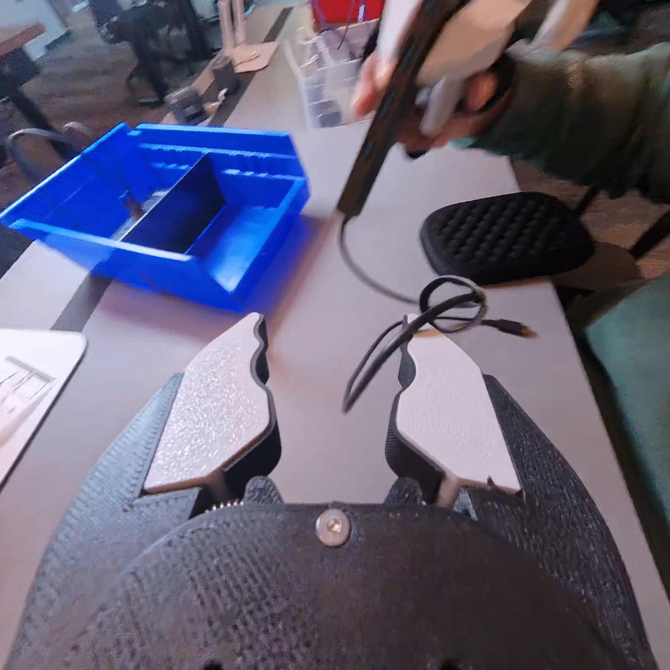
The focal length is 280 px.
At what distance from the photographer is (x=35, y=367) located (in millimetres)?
329

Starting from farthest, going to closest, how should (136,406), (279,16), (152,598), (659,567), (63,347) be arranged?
(279,16), (63,347), (136,406), (659,567), (152,598)

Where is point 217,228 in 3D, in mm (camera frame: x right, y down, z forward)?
(-178, -162, 427)

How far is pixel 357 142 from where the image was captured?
50.6 centimetres

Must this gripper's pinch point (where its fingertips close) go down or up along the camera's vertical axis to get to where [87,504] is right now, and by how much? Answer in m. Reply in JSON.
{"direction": "down", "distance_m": 0.043}

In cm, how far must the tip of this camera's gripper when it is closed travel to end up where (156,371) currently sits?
26.6

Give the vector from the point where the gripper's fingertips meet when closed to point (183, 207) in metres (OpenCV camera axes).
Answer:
(-0.204, -0.163, 0.234)

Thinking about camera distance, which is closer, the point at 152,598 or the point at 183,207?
the point at 152,598

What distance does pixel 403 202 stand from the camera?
408mm

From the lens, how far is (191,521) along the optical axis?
5.1 cm

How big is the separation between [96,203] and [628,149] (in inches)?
24.97

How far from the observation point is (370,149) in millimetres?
146

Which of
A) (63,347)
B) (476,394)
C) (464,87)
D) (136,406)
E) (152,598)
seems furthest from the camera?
(63,347)

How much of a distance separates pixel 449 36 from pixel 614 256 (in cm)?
45.5

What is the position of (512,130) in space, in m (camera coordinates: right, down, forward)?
(0.162, -0.187, 0.257)

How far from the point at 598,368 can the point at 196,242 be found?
0.510m

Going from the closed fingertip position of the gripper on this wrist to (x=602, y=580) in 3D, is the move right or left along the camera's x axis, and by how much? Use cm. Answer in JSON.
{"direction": "right", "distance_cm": 4.5}

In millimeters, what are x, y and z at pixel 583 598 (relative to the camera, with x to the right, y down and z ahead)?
(40, 42, 45)

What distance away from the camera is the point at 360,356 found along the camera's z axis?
296 millimetres

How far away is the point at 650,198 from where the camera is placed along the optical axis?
0.296 meters

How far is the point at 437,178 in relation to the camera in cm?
42.6

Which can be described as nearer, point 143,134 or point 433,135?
point 433,135

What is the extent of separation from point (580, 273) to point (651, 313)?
7.74 inches

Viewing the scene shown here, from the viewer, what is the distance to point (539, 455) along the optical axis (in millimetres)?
66

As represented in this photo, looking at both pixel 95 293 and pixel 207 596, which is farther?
pixel 95 293

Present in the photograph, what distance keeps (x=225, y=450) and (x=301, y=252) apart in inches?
13.65

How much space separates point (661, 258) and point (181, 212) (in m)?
1.744
